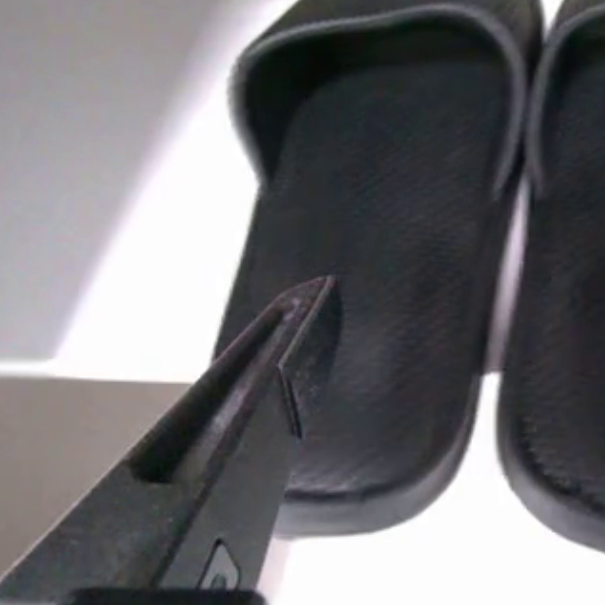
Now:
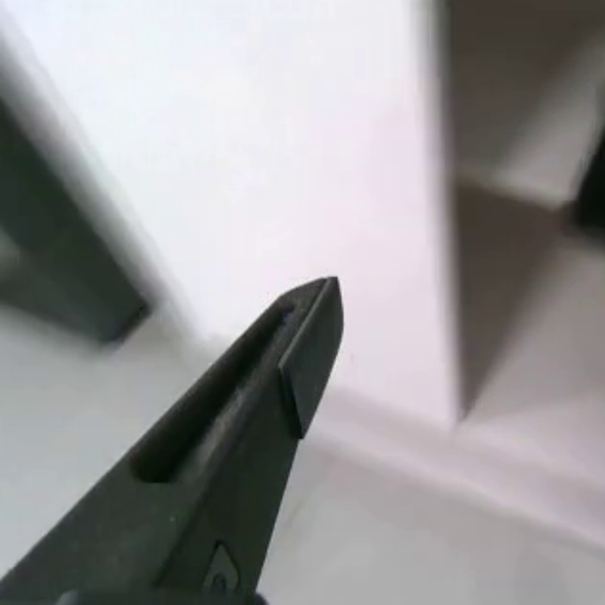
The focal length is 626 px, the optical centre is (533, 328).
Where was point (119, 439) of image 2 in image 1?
out of view
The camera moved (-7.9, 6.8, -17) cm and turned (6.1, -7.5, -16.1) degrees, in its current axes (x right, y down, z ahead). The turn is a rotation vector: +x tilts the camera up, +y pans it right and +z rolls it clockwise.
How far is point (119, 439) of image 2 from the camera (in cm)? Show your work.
Same point in image 1: out of view, so can't triangulate
Depth by eye ≈ 55.9 cm
